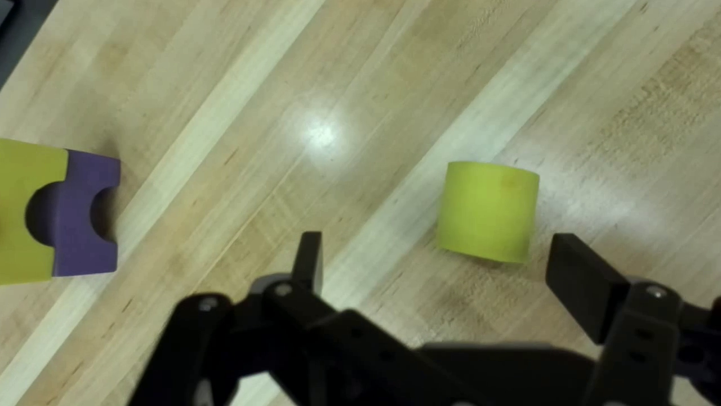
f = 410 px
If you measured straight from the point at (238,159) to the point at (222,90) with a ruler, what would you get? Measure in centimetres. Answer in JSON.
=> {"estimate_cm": 4.8}
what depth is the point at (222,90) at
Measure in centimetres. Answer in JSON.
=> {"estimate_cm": 26.0}
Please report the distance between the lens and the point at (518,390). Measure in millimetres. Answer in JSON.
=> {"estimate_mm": 82}
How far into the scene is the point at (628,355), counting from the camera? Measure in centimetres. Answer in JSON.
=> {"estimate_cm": 8.3}
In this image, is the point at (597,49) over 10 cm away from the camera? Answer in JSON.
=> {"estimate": true}
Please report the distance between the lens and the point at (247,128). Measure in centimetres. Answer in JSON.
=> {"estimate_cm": 25.0}
